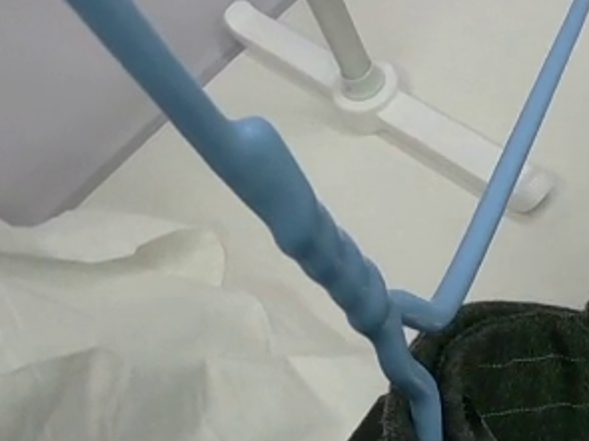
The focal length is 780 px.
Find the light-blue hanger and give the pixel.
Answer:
[280, 184]

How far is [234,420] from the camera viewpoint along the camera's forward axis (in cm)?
45.1

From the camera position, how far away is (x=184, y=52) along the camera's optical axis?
76.3 cm

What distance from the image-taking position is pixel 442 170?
594 mm

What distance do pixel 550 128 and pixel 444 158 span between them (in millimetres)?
85

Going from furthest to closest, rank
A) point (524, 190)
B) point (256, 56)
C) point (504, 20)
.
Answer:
point (256, 56) > point (504, 20) > point (524, 190)

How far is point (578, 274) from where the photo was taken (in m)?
0.506

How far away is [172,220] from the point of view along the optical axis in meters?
0.674

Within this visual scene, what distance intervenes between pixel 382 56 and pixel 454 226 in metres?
0.195

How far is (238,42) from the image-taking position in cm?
78.0

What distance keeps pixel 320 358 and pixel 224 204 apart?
0.207 m

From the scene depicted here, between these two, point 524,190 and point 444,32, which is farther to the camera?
point 444,32

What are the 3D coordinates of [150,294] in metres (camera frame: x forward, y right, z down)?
(0.574, -0.100, 0.054)

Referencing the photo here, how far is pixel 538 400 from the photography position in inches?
6.20

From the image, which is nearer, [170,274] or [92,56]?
[170,274]

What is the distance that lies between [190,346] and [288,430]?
8.3cm

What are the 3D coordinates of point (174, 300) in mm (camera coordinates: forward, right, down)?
(561, -82, 57)

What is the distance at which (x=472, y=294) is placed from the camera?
52.7 centimetres
